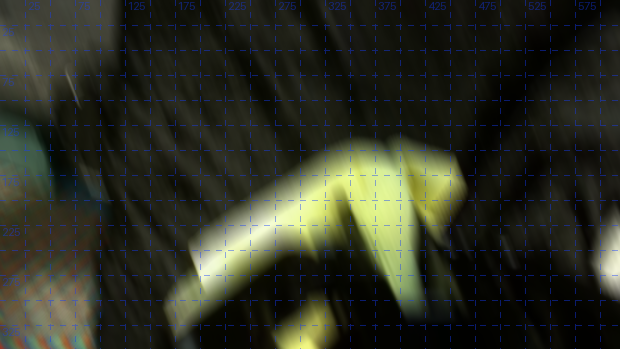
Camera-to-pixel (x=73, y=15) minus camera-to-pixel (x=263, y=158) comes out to 89.3 centimeters.
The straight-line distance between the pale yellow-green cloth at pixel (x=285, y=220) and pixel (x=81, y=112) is 124.0 centimeters.
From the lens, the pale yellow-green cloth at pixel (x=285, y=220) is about 15.7 centimeters away.
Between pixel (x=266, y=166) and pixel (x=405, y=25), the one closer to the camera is pixel (x=405, y=25).
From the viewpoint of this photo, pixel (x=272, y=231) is 15.7 centimeters away.
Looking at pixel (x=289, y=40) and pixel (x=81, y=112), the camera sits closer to pixel (x=289, y=40).
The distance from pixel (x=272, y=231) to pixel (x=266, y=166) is 5.5 centimeters.
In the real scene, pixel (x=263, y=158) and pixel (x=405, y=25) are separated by 9.9 centimeters, point to point.
